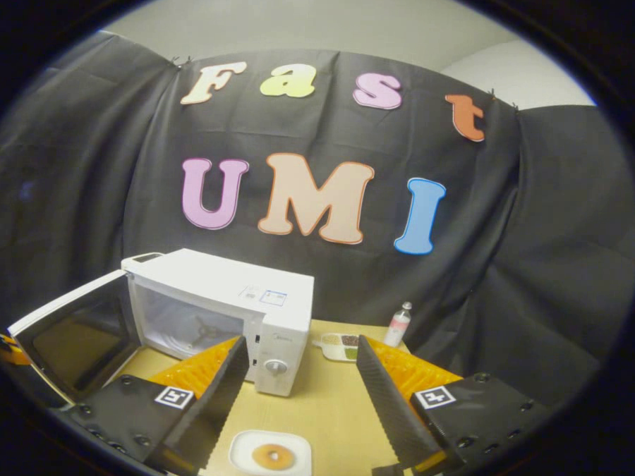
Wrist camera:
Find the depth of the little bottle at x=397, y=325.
0.664 metres
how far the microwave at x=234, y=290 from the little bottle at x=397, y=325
0.535 metres
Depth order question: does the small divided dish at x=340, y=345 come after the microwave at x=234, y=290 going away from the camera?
yes
